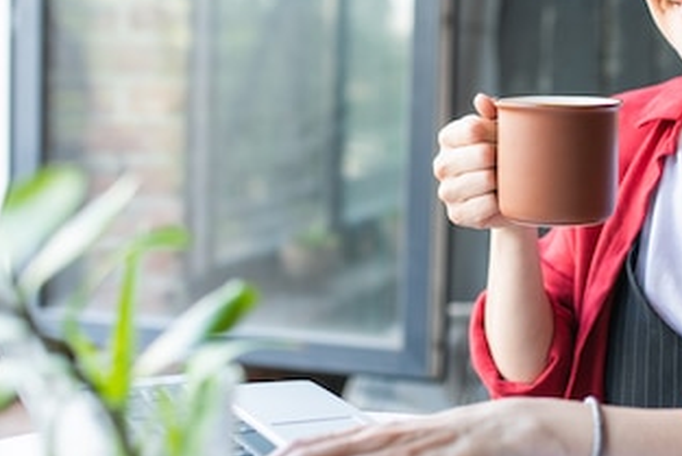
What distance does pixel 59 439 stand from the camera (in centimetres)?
61

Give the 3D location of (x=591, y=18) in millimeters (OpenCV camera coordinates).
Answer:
(559, -467, 2541)

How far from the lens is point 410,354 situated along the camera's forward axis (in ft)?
7.81

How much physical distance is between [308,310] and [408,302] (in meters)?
0.28

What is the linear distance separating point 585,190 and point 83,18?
180cm

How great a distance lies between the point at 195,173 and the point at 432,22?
2.21ft

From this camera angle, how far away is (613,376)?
1457mm

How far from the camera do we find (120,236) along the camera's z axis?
2789 mm

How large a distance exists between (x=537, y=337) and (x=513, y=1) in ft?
4.40

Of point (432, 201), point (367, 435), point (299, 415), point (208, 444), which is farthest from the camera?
point (432, 201)

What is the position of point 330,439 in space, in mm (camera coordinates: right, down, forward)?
(-7, 166, 938)

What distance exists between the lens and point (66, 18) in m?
2.64

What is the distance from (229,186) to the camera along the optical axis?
8.55 ft

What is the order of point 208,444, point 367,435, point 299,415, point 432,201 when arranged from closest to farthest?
point 208,444, point 367,435, point 299,415, point 432,201

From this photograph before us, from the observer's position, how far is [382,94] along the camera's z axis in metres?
2.46

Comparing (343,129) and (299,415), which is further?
(343,129)

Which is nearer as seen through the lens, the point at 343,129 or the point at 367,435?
the point at 367,435

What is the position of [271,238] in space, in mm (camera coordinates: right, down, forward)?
(-152, 23, 2624)

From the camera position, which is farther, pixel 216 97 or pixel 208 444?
pixel 216 97

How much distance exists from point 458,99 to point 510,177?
1.45 meters

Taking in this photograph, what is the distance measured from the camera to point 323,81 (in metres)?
2.51

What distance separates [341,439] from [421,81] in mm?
1460

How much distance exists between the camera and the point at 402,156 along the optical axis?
2457mm
